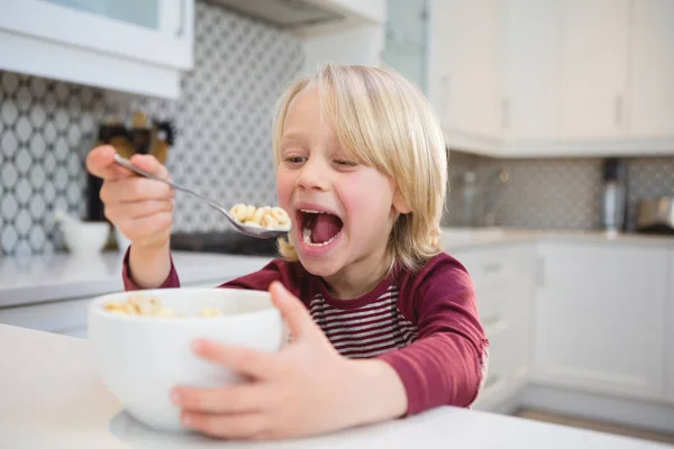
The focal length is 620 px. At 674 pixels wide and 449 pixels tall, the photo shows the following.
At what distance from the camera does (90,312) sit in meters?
0.42

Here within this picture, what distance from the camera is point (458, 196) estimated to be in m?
3.69

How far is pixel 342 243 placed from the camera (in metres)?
0.90

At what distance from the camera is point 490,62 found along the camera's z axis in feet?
11.2

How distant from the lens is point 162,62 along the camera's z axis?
1.62 m

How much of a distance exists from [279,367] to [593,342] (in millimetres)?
2861

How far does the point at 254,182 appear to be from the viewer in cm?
251

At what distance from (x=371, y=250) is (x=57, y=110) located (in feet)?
4.02

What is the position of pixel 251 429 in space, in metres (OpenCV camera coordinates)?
(-0.05, 0.13, 0.39)

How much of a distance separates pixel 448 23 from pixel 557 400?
6.26 feet

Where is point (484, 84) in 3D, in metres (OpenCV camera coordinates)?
(0.80, -0.76, 3.35)

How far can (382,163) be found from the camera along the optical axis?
35.7 inches

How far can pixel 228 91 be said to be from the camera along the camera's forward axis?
237 centimetres

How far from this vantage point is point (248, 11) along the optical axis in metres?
2.37

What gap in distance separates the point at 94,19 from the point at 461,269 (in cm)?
109

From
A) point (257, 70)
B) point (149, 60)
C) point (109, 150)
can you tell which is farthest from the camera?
point (257, 70)

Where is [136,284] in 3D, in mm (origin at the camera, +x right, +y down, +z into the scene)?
(-271, 81, 837)

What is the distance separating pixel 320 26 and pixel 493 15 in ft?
4.38

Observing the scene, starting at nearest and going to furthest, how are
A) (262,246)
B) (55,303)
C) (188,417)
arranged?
(188,417)
(55,303)
(262,246)

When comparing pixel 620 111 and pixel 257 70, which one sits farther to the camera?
pixel 620 111

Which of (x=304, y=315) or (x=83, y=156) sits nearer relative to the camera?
(x=304, y=315)

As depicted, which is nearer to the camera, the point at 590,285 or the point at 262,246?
the point at 262,246

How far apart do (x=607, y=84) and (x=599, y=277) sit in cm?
105
